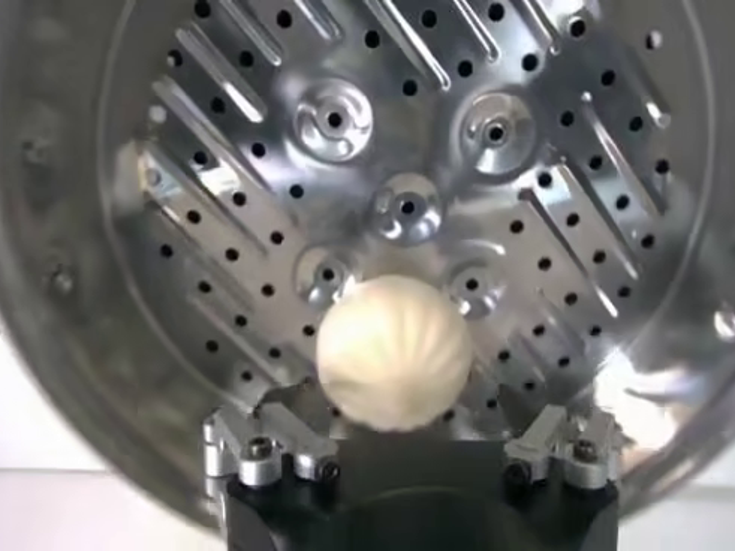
lens-to-surface at (237, 172) distance (cm): 23.1
the surface at (636, 285) to the surface at (291, 324) dist (cm): 17.7
the surface at (455, 252) depth (cm): 23.9
